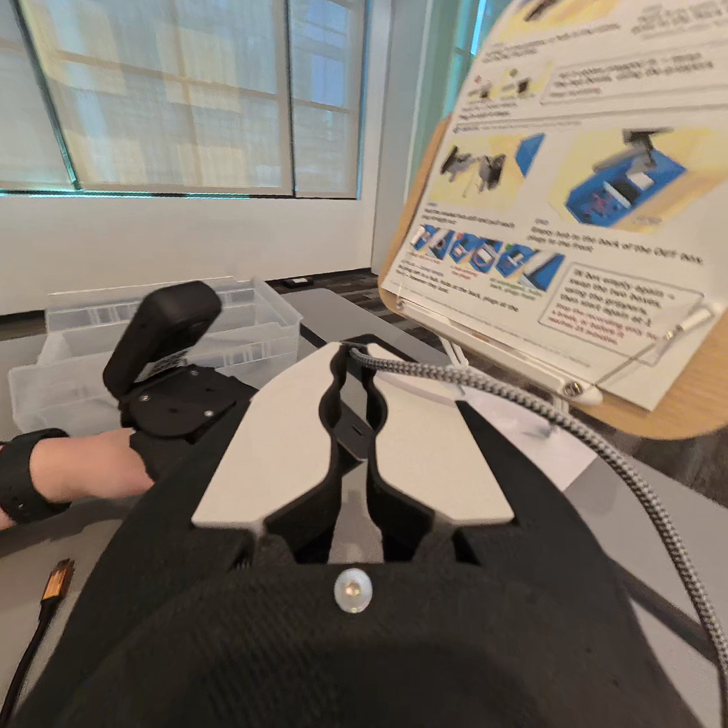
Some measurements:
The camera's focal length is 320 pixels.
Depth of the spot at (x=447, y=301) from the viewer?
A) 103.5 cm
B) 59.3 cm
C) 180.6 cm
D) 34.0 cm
D
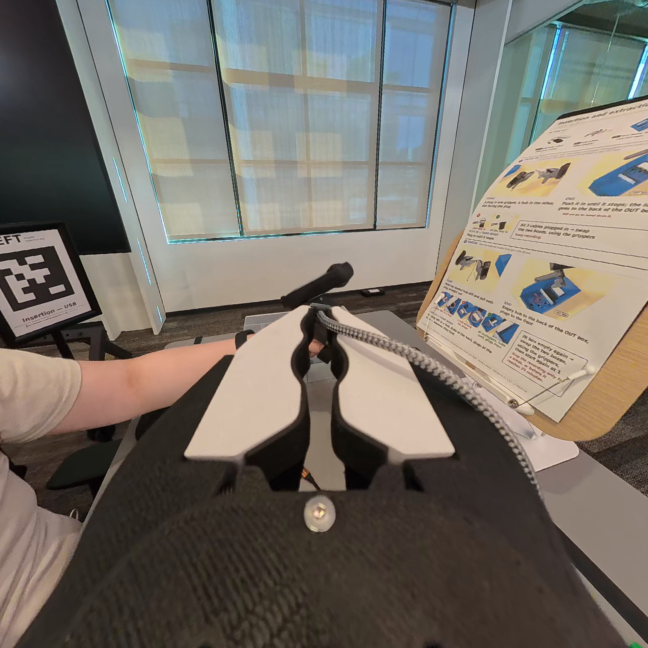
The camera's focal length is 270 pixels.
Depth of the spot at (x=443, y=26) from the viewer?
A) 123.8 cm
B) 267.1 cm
B
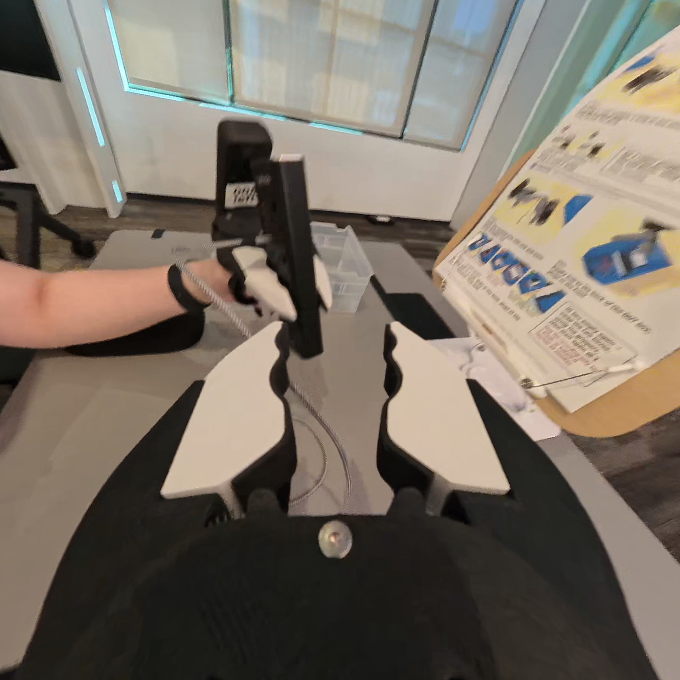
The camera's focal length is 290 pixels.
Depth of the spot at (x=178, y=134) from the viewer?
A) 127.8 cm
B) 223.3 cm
B
